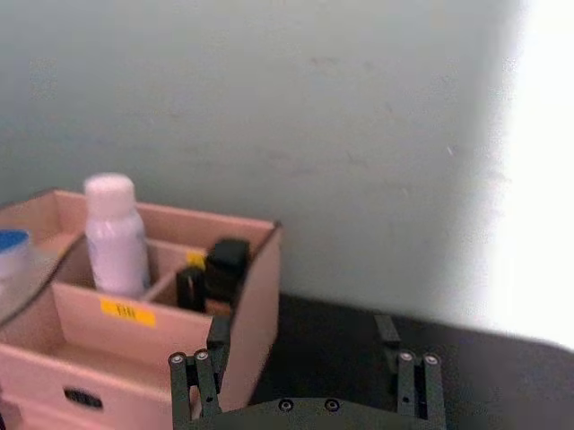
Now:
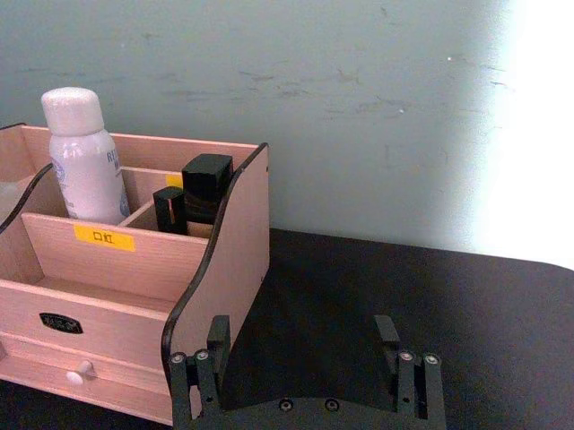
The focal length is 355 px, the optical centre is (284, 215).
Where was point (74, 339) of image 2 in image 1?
[94, 414]
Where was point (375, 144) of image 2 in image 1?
[380, 221]
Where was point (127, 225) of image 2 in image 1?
[149, 299]
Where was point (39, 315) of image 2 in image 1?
[63, 388]
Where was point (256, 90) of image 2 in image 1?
[271, 166]
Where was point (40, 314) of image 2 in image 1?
[64, 388]
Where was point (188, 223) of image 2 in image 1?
[206, 300]
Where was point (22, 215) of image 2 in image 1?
[53, 285]
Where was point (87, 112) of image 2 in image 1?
[123, 199]
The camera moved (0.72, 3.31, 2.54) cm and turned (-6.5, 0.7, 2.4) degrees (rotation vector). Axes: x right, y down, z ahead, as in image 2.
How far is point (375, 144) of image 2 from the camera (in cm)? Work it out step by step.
Same point in image 1: (380, 221)
Lens distortion: small
With the camera's turn undone = (380, 221) rotated by (6.5, -0.7, -2.4) degrees = (375, 177)
Shift in y = 177 − 144 = 33 px
Pixels from centre = 177 − 215 = -38 px
Depth = (focal length × move down − pixels from centre × move ahead) ÷ shift = (355 × 3.31 − (-38) × 2.54) ÷ 33 = (1175.05 − (-96.52)) ÷ 33 = 1271.57 ÷ 33 = 38.5 cm
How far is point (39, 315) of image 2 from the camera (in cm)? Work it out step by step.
Same point in image 1: (63, 388)
Lens distortion: small
With the camera's turn undone = (63, 388) rotated by (6.5, -0.7, -2.4) degrees = (74, 350)
Shift in x = 74 − 39 = 35 px
Pixels from centre = 74 − 284 = -210 px
Depth = (focal length × move right − pixels from centre × move ahead) ÷ shift = (355 × 0.72 − (-210) × 2.54) ÷ 35 = (255.6 − (-533.4)) ÷ 35 = 789 ÷ 35 = 22.5 cm
